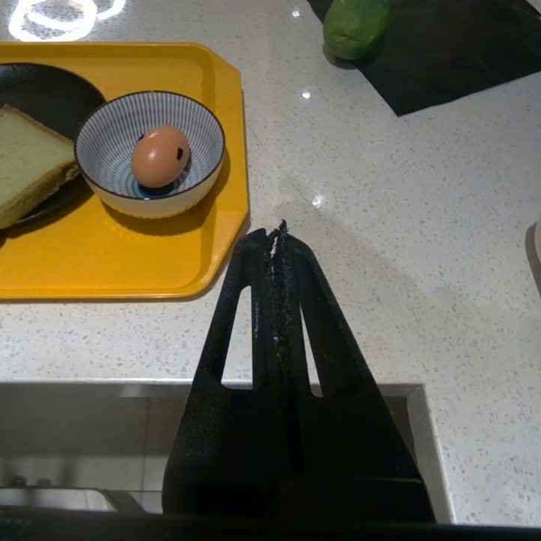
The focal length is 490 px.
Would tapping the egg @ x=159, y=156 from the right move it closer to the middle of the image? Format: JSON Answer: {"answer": "no"}
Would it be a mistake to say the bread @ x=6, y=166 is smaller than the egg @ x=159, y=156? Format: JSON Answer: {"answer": "yes"}
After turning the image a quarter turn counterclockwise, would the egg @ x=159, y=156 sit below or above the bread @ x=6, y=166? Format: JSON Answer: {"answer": "above"}
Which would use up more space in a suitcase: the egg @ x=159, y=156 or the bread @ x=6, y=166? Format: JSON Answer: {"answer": "the bread"}
